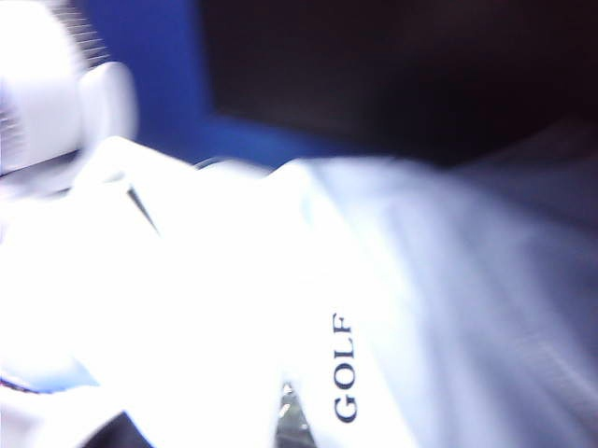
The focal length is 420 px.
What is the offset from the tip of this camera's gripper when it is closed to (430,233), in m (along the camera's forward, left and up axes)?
(0.064, -0.056, 0.033)

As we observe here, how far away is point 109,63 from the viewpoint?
1.891 ft

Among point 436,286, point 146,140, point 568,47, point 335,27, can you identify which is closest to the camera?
point 436,286

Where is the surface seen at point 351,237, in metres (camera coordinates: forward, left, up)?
(0.160, -0.018, -0.006)

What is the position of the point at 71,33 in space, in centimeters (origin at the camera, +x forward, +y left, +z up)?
(56.6, 30.9, 25.2)

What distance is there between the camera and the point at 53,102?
49.5 centimetres

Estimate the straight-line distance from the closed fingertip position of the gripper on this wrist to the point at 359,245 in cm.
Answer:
7.4

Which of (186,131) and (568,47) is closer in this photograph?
(568,47)

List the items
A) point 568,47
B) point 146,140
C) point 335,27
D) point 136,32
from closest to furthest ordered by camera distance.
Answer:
point 568,47
point 335,27
point 136,32
point 146,140

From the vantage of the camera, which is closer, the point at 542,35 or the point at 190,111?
the point at 542,35

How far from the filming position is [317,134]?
0.48 metres

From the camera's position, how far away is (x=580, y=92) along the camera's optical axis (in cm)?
33.9

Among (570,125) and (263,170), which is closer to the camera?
(570,125)

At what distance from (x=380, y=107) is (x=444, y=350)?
0.33 metres

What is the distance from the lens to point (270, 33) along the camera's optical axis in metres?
0.43

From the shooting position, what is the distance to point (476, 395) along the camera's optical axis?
0.402 feet

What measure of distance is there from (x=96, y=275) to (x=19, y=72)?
1.560 feet

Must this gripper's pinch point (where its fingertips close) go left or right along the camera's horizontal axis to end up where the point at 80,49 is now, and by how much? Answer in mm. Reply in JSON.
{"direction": "left", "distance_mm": 281}

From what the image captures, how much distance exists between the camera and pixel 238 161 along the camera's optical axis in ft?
2.31

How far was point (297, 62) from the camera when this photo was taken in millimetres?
435

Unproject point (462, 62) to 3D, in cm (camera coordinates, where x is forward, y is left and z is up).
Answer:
(36.7, -13.6, 13.8)

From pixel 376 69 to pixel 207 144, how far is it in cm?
38.8

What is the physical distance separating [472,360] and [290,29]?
1.233ft

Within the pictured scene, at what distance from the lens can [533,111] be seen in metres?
0.36

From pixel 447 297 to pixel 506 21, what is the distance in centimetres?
28.8

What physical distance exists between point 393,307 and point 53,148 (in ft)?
1.67
